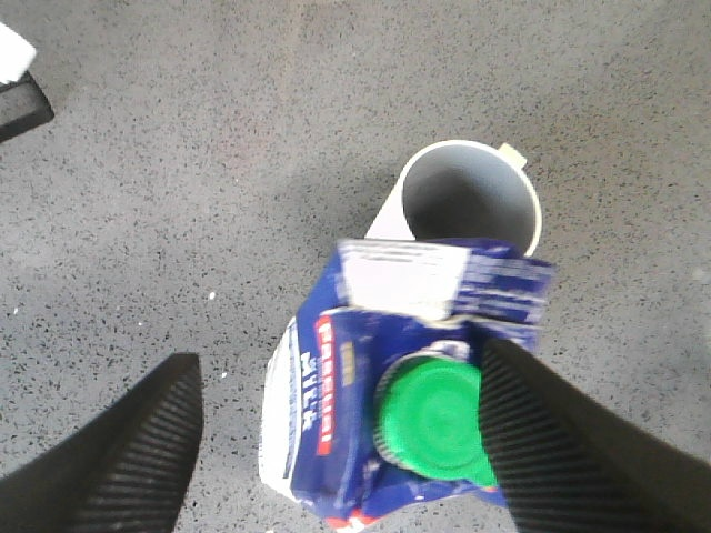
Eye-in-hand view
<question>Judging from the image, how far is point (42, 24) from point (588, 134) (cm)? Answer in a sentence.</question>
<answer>Point (42, 24) and point (588, 134) sit about 43.0 cm from each other.</answer>
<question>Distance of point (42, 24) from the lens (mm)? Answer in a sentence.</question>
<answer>The camera is separated from point (42, 24) by 394 mm.</answer>
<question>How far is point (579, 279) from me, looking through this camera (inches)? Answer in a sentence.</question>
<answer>Measured from the camera, point (579, 279) is 16.0 in away.</answer>
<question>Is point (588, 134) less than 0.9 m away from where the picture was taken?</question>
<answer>Yes</answer>
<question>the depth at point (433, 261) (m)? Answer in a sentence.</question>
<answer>In camera coordinates, point (433, 261) has a depth of 0.162 m.</answer>
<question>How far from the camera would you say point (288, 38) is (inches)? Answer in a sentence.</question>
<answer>Measured from the camera, point (288, 38) is 17.4 in away.</answer>
